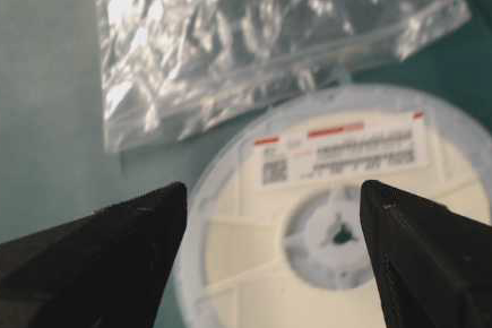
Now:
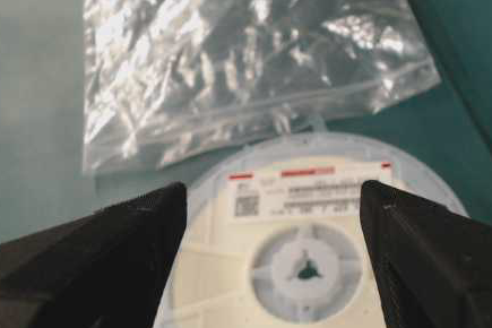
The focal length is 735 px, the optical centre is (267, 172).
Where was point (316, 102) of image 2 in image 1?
[339, 53]
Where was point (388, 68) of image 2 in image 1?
[413, 9]
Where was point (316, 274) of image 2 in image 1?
[351, 237]
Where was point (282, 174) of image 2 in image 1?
[309, 135]
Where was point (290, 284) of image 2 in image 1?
[324, 250]
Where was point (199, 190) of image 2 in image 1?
[223, 161]
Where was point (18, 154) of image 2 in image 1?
[41, 137]
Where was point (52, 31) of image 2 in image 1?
[64, 6]
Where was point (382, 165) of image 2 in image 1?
[414, 115]
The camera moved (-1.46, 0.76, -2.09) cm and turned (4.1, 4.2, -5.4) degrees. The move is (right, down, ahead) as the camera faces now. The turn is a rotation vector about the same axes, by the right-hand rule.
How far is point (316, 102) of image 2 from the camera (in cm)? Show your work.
In image 1: (339, 53)
Lens distortion: small
Corrected for the turn = (339, 53) rotated by (-4.1, -4.2, 5.4) degrees = (293, 112)
Shift in x = 293 - 316 = -23 px
Pixels from centre = 293 - 267 = 26 px
Depth = (focal length * move right - pixels from centre * move ahead) / shift = (735 * (-1.46) - 26 * (-2.09)) / (-23) = (-1073.1 - (-54.34)) / (-23) = -1018.76 / (-23) = 44.3 cm
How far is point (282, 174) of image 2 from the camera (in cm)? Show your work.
In image 1: (309, 135)
Lens distortion: small
Corrected for the turn = (309, 135) rotated by (-4.1, -4.2, 5.4) degrees = (256, 189)
Shift in x = 256 - 282 = -26 px
Pixels from centre = 256 - 267 = -11 px
Depth = (focal length * move right - pixels from centre * move ahead) / shift = (735 * (-1.46) - (-11) * (-2.09)) / (-26) = (-1073.1 - 22.99) / (-26) = -1096.09 / (-26) = 42.2 cm
